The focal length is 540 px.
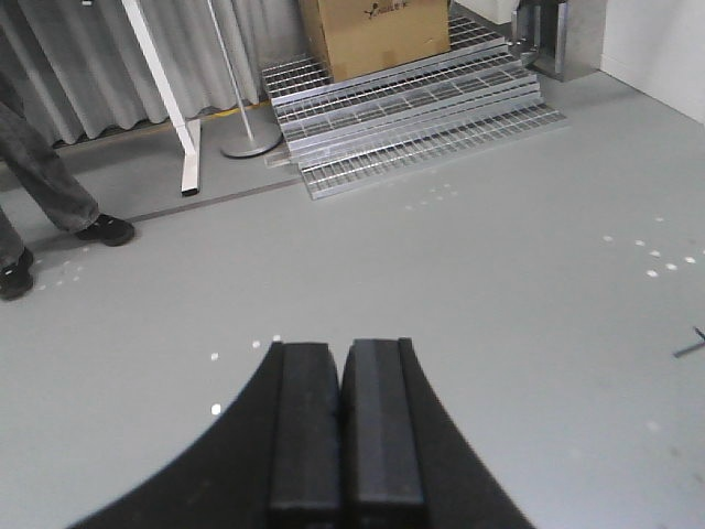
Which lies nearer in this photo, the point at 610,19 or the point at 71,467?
the point at 71,467

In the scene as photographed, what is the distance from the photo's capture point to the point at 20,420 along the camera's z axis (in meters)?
1.306

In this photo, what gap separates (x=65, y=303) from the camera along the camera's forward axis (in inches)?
64.60

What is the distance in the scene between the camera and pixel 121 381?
4.411 ft

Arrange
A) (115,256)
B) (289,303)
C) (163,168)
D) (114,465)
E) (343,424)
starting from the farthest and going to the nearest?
1. (163,168)
2. (115,256)
3. (289,303)
4. (114,465)
5. (343,424)

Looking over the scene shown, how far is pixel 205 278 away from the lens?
5.317 feet

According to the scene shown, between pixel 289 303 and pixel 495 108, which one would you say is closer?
pixel 289 303

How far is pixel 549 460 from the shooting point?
999mm

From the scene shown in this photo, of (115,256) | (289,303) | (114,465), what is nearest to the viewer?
(114,465)

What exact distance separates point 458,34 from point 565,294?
4.600ft

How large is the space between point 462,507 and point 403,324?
4.138ft

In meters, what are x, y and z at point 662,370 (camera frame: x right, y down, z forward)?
(0.651, 0.264, 1.102)

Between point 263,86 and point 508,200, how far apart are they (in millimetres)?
1414

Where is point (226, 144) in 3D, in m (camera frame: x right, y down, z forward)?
(-0.477, -0.402, 2.297)

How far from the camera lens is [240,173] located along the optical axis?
6.919ft

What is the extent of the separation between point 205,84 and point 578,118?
64.69 inches

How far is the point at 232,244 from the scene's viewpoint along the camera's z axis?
1.737 metres

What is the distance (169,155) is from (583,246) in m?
1.689

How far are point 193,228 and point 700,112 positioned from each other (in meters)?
1.729

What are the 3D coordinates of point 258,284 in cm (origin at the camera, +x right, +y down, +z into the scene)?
(-23.2, 12.9, 155.2)

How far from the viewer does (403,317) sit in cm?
134.6

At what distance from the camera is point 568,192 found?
163.6cm

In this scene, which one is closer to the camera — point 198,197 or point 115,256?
point 115,256
